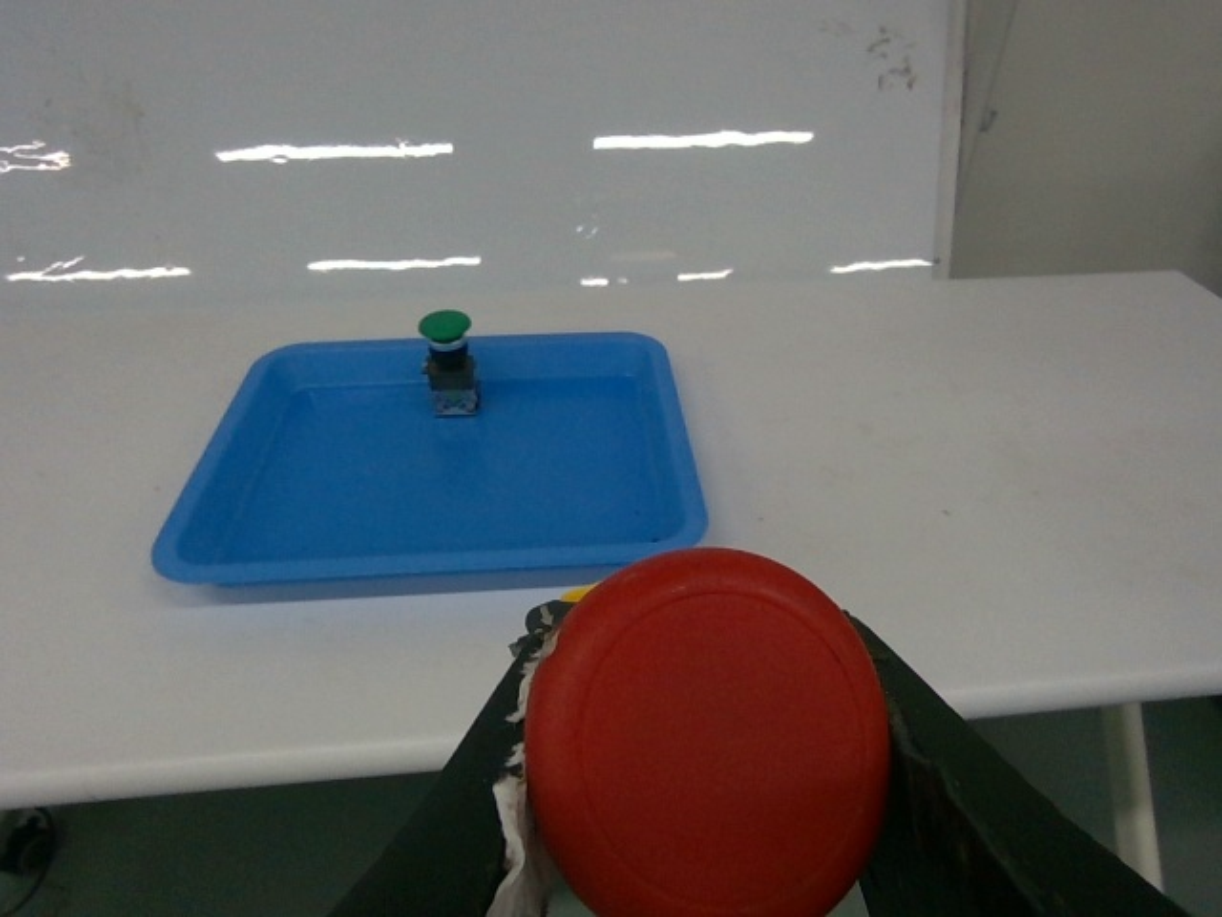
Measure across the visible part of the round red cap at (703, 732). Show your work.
Actual size ≈ 3.3 cm
Edges: (526, 732), (886, 732)
Size in pixels = 886 - 526 = 360 px
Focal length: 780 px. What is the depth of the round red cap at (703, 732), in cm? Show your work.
Depth = focal length * actual size / size in pixels = 780 * 3.3 / 360 = 7.2 cm
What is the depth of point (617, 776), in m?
0.07
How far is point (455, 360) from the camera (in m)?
0.57
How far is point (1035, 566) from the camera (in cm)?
49.9
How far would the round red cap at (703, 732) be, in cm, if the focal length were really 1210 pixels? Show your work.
Depth = focal length * actual size / size in pixels = 1210 * 3.3 / 360 = 11.1 cm
